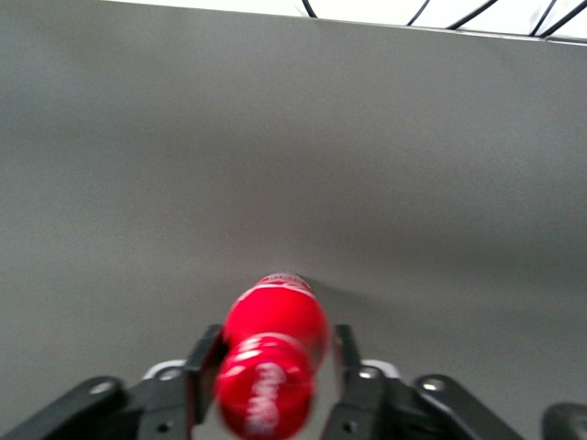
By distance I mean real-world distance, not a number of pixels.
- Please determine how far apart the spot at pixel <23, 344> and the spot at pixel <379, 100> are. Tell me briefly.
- Roughly 14.1 inches in a straight line.
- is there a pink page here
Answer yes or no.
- no
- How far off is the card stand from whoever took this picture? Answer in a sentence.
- I don't see the card stand anywhere in the frame.
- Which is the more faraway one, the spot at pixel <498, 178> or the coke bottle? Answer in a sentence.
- The spot at pixel <498, 178> lies farther out.
